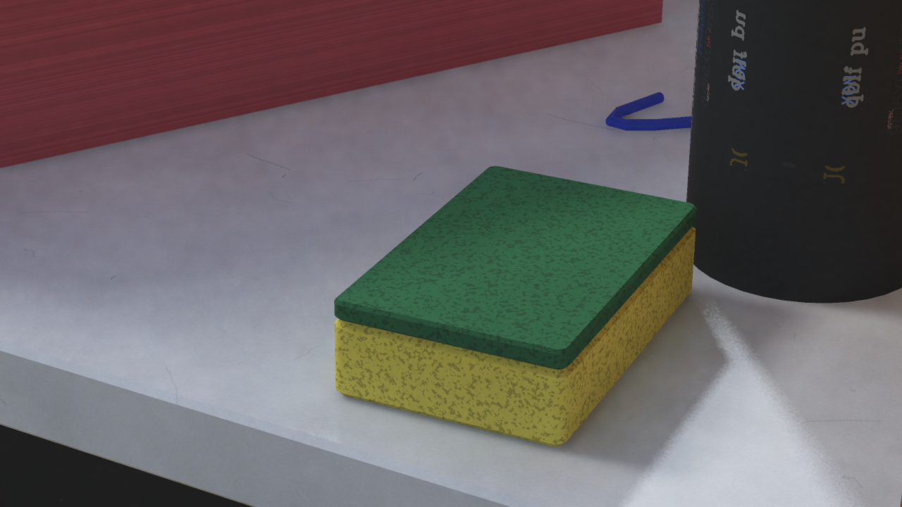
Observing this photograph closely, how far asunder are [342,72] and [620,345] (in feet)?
0.795

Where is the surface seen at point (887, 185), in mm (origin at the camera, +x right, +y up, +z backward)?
(131, 20, -635)

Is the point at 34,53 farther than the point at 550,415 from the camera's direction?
Yes

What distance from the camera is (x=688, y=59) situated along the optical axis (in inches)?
33.12

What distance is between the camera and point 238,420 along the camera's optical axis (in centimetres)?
58.1

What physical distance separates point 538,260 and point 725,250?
0.079 m

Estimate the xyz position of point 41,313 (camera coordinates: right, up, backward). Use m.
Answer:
(-0.123, -0.018, -0.635)

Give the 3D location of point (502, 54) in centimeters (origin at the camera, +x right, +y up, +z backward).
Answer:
(2.1, 7.9, -83.8)

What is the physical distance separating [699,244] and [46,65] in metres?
0.235

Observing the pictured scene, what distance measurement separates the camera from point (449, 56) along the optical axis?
2.702ft

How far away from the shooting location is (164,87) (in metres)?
0.757

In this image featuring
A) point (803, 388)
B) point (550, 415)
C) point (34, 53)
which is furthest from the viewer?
point (34, 53)

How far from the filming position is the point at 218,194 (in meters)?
0.716

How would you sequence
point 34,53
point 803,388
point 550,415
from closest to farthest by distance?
point 550,415 < point 803,388 < point 34,53

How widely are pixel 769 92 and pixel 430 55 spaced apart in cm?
22.2

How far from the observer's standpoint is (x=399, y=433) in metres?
0.573

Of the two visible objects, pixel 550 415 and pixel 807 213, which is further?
pixel 807 213

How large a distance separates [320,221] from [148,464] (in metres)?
0.125

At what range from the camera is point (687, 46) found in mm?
855

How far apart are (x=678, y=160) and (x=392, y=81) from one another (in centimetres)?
12.6

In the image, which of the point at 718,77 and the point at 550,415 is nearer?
the point at 550,415

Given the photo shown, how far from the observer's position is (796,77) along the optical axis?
61.7cm

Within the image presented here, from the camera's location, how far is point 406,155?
2.457 ft
